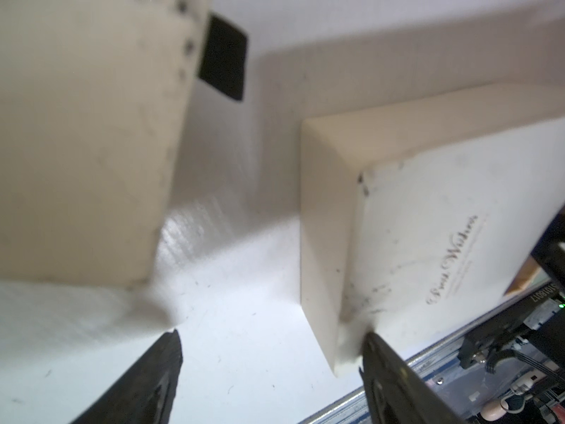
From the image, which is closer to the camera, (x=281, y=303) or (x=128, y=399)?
(x=128, y=399)

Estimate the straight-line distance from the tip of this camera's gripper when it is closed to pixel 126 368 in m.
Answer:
0.066

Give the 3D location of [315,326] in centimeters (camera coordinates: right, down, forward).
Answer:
(1.4, 4.7, 10.6)

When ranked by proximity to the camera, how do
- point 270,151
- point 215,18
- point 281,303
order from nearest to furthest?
point 215,18
point 270,151
point 281,303

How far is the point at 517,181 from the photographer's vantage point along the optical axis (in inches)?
3.03

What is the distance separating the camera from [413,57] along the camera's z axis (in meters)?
0.075

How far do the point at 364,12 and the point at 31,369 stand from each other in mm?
157

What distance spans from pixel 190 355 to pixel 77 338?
0.048 m

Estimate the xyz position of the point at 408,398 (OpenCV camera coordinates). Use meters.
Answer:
(0.034, 0.047, 0.067)

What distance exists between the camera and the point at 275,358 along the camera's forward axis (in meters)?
0.143

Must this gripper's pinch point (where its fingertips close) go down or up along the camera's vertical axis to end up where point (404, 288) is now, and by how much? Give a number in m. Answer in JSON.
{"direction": "up", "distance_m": 0.025}

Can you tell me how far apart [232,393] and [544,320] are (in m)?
0.324

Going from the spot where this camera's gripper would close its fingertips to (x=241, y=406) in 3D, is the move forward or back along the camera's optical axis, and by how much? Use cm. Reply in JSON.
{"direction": "forward", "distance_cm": 6.6}

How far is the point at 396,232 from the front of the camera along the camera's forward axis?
0.222ft

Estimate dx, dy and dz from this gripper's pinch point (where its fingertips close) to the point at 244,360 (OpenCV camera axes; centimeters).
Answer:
(-1.6, 2.9, 3.8)

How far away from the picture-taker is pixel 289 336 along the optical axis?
0.446 feet

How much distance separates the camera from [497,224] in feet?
0.286

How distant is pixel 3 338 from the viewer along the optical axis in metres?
0.074

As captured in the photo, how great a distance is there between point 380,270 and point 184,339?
0.090m

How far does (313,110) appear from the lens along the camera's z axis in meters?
0.072

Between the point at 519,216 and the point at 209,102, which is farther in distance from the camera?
the point at 519,216

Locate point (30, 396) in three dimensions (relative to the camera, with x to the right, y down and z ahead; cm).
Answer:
(-10.2, 7.0, 9.0)

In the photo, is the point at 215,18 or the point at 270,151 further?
the point at 270,151

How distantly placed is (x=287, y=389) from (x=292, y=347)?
2.00 inches

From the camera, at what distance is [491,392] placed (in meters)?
0.466

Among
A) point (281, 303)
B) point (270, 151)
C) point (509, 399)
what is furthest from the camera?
point (509, 399)

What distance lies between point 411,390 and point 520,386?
674 mm
